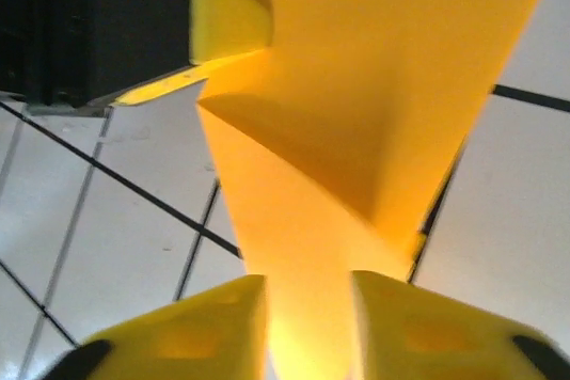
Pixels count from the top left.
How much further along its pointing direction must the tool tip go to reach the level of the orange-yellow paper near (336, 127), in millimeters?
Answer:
Roughly 88 mm ahead of the tips.
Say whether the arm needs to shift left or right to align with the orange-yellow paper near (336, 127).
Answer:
Should be right.
